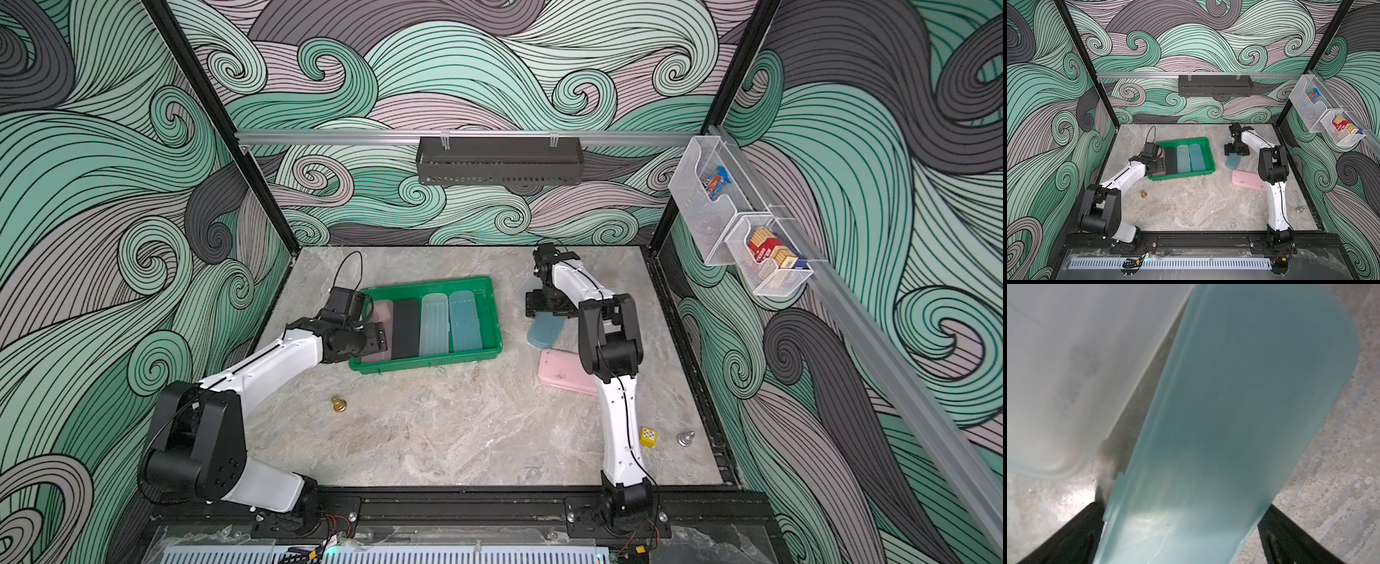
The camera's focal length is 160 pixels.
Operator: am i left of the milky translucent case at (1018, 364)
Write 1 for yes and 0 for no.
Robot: 0
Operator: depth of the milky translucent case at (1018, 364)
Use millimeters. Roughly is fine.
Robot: Roughly 70 mm
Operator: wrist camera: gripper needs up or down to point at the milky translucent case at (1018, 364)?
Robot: Up
